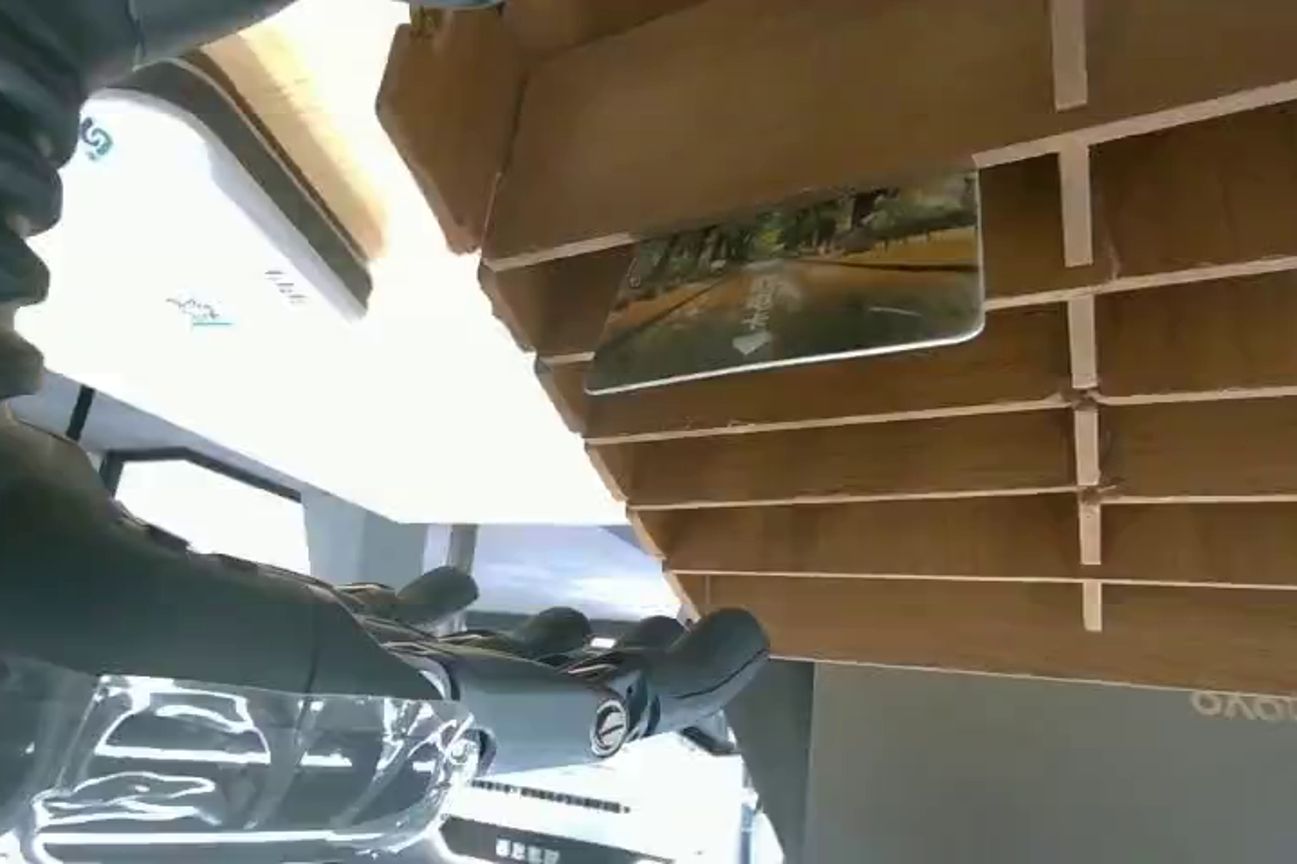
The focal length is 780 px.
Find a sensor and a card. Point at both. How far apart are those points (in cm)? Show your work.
Sensor: pixel (208, 269), depth ≈ 27.2 cm
Card: pixel (787, 276), depth ≈ 10.7 cm
Gap in the image plane ≈ 16.1 cm
Depth gap = 27.2 - 10.7 = 16.5 cm
Straight-line distance = √(gap in the image plane² + depth gap²) = √(16.1² + 16.5²) = 23.1 cm
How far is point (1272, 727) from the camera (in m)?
0.286
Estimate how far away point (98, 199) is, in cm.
23.8
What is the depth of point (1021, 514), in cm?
16.7
